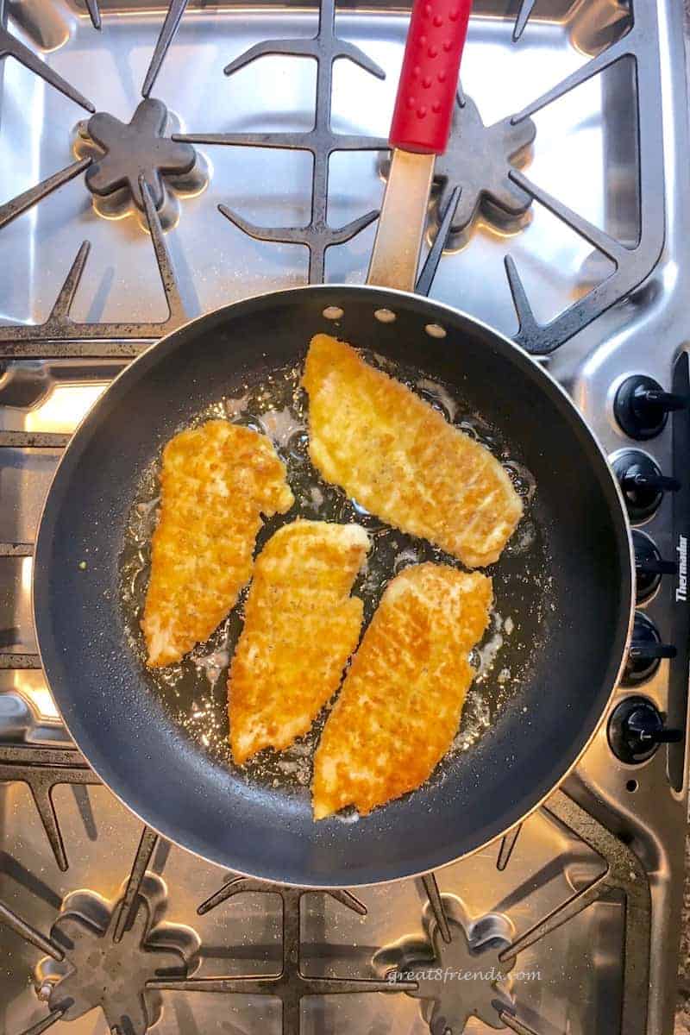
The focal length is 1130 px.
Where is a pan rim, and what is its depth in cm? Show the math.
Location: (615, 511)
Opposite edges: (349, 284), (374, 884)
Span in the image = sqrt((374 - 349)**2 + (884 - 284)**2) = 601 px
True span ~ 32.1 cm
Distance from the camera = focal length * true span / span in the image = 1130 * 32.1 / 601 = 60.4 cm
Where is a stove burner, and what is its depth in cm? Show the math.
Location: (483, 169)
Opposite edges: (473, 100), (484, 217)
Span in the image = sqrt((484 - 473)**2 + (217 - 100)**2) = 118 px
True span ~ 6.6 cm
Distance from the camera = focal length * true span / span in the image = 1130 * 6.6 / 118 = 63.2 cm
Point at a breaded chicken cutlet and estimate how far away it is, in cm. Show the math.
Location: (401, 689)
Opposite edges: (323, 818), (460, 571)
Span in the image = sqrt((460 - 323)**2 + (818 - 571)**2) = 282 px
True span ~ 16.7 cm
Distance from the camera = focal length * true span / span in the image = 1130 * 16.7 / 282 = 66.9 cm
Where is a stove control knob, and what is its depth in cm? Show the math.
Location: (644, 652)
Opposite edges: (634, 685), (652, 622)
Span in the image = sqrt((652 - 634)**2 + (685 - 622)**2) = 66 px
True span ~ 3.7 cm
Distance from the camera = focal length * true span / span in the image = 1130 * 3.7 / 66 = 63.3 cm
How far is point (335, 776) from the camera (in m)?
0.667
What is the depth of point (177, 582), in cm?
67.3
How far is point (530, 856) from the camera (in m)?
0.669
